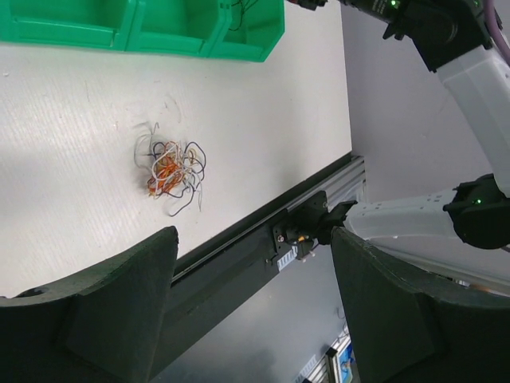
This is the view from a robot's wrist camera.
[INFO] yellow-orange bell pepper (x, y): not found
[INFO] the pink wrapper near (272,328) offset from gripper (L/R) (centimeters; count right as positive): not found
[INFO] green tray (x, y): (200,41)
